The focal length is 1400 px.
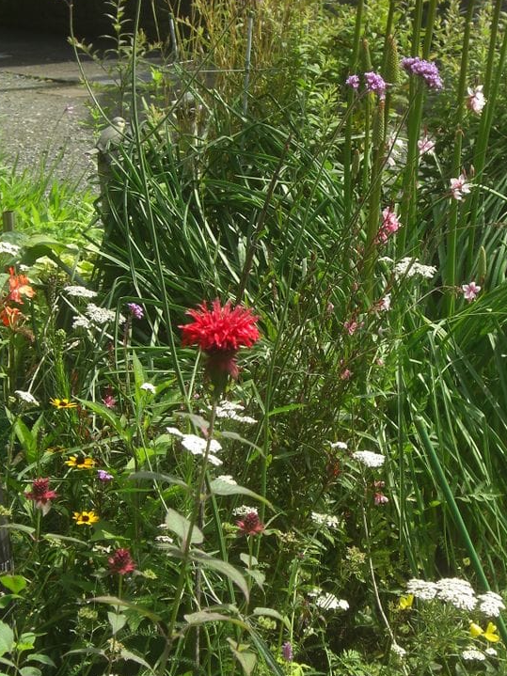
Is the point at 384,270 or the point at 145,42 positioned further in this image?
the point at 145,42

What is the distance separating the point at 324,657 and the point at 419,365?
74 cm

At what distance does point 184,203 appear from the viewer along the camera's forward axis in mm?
3961

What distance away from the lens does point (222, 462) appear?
115 inches

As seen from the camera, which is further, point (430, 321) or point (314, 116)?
point (314, 116)

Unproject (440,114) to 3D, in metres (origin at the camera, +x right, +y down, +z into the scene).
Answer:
(0.63, -0.75, 4.68)

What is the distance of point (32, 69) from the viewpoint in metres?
13.8

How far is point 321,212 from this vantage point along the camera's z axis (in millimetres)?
3890

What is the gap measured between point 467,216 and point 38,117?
6220 millimetres

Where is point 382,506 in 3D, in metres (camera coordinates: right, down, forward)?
(0.29, 0.38, 3.15)

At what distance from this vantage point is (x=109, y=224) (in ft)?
13.5

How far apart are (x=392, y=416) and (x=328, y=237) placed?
65cm

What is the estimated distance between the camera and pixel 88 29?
60.8 ft

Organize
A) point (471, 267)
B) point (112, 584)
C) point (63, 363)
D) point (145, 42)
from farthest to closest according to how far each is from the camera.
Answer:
point (145, 42)
point (471, 267)
point (63, 363)
point (112, 584)

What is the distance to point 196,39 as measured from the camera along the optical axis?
489 cm

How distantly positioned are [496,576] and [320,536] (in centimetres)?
41

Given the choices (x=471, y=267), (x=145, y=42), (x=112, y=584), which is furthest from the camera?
(x=145, y=42)

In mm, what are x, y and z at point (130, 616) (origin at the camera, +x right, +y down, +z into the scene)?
(-212, 479, 2417)

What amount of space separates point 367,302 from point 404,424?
305 millimetres

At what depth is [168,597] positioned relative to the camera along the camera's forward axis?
9.19ft

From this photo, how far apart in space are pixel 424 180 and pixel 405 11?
0.91 meters

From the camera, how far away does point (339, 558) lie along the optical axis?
10.1ft
